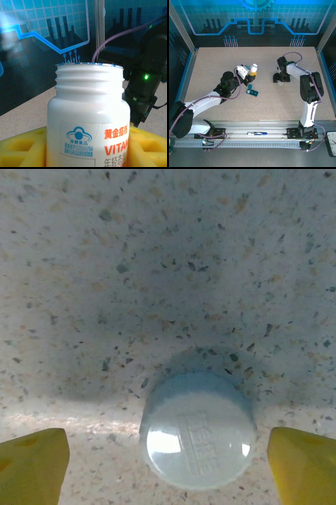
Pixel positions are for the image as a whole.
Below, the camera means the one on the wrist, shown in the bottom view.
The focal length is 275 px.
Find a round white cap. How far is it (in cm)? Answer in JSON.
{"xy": [197, 438], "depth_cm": 9.3}
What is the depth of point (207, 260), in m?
0.09
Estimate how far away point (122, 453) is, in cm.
11.5
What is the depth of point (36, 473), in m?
0.07
